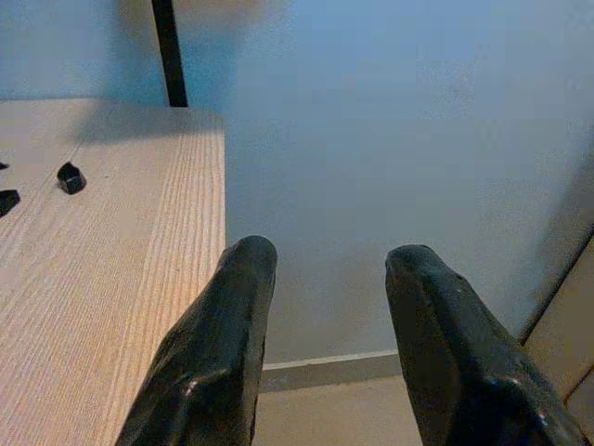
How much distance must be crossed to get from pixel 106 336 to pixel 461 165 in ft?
1.896

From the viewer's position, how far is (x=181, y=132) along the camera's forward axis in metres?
0.355

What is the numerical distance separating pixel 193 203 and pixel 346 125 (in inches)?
12.58

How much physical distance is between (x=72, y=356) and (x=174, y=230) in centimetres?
9.5

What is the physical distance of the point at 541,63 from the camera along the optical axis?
0.521 m

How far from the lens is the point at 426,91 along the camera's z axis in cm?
51.5

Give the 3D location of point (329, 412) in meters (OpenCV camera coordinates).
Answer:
(0.072, 0.428, 0.855)

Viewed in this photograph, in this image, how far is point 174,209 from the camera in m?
0.259

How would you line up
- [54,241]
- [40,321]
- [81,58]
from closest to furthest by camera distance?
[40,321] < [54,241] < [81,58]

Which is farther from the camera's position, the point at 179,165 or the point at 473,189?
the point at 473,189

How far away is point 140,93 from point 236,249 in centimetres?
41.0

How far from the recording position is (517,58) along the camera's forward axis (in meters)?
0.509

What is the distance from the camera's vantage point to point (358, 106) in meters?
0.510

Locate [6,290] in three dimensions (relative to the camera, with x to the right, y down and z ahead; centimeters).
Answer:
(-15.3, 3.4, 19.5)

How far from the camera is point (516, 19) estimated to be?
477 millimetres

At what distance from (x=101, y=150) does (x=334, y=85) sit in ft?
0.967

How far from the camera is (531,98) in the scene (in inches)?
21.79

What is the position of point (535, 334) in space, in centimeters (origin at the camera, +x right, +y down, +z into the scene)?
(55.4, 25.6, 86.8)

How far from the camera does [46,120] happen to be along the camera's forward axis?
361 millimetres

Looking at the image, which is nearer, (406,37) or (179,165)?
(179,165)

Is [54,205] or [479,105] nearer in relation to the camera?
[54,205]

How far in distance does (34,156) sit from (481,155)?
1.952 ft

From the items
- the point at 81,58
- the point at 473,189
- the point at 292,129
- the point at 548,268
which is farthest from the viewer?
the point at 548,268
